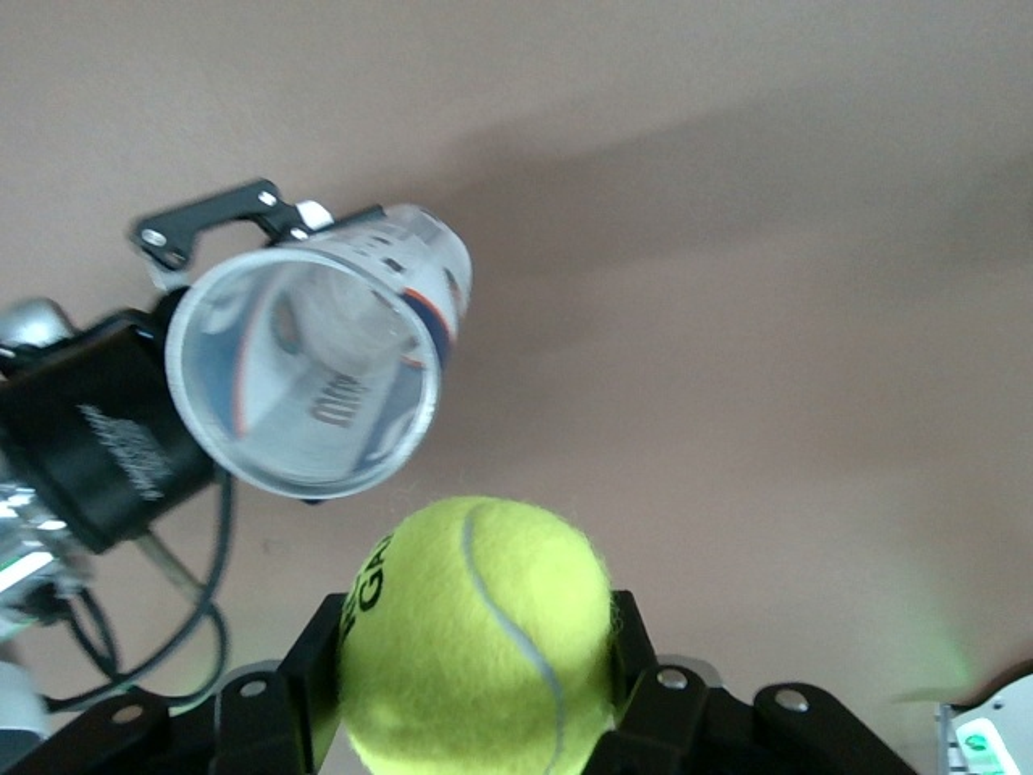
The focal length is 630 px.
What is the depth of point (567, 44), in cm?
35.0
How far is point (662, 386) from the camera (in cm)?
44.4
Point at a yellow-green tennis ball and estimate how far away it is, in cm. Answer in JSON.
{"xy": [475, 625], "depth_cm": 12.1}
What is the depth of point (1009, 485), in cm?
44.8
